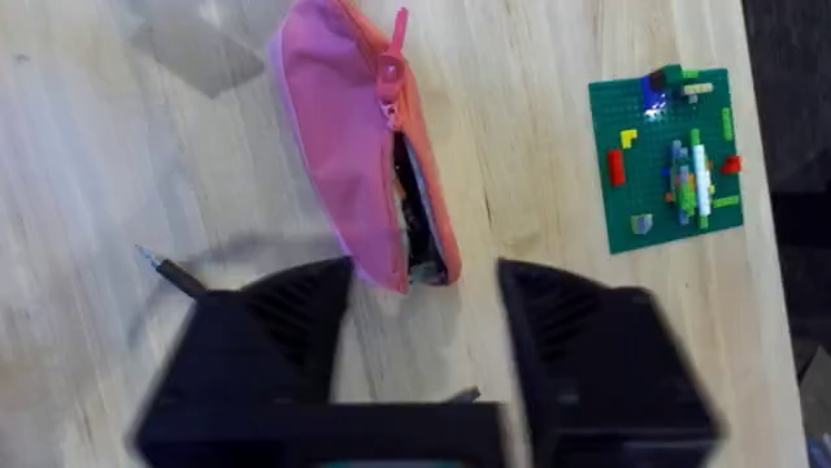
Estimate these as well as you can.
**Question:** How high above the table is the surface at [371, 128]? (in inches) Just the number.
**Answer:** 2.7

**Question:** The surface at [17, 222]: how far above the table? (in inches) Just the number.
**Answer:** 0.0

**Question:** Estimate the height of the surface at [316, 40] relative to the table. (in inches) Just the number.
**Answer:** 2.4

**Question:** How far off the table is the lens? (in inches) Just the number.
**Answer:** 15.2

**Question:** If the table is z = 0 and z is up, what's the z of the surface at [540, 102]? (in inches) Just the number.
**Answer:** 0.0

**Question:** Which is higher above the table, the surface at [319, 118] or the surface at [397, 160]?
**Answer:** surface at [397, 160]

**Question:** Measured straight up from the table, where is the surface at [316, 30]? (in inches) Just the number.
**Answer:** 2.5

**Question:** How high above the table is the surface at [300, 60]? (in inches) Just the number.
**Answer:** 1.7

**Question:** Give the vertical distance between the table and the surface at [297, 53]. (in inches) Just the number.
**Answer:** 1.7

